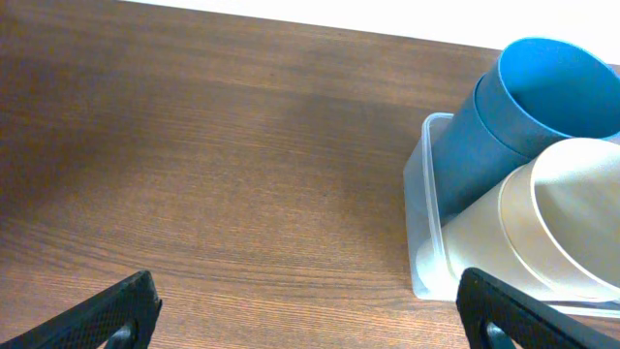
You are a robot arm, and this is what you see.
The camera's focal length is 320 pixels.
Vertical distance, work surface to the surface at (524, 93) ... 6.1 in
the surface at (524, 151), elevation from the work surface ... 6.9 in
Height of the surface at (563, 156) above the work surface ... 7.7 in
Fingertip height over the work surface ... 9.9 in
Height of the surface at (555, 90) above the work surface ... 6.5 in
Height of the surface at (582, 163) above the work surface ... 7.5 in
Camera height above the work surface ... 13.9 in
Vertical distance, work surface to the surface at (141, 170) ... 0.0 in
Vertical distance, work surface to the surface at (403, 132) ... 0.0 in
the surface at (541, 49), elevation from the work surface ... 7.6 in
